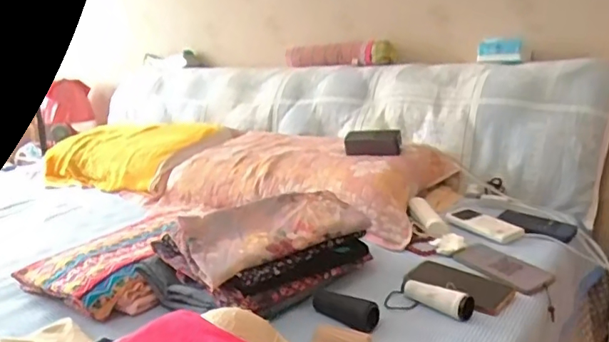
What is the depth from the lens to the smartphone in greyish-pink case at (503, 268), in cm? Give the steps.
Edges: (461, 249), (545, 287)
True size across the line of sight ≈ 15.9 cm
Size in the image = √((545 - 461)² + (287 - 249)²) = 92 px
Focal length ≈ 520 px
Distance from the camera = focal length · true size / size in the image = 520 · 15.9 / 92 = 89.9 cm
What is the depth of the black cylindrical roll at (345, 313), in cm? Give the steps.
Edges: (312, 298), (378, 320)
True size across the line of sight ≈ 10.3 cm
Size in the image = √((378 - 312)² + (320 - 298)²) = 70 px
Distance from the camera = focal length · true size / size in the image = 520 · 10.3 / 70 = 76.5 cm
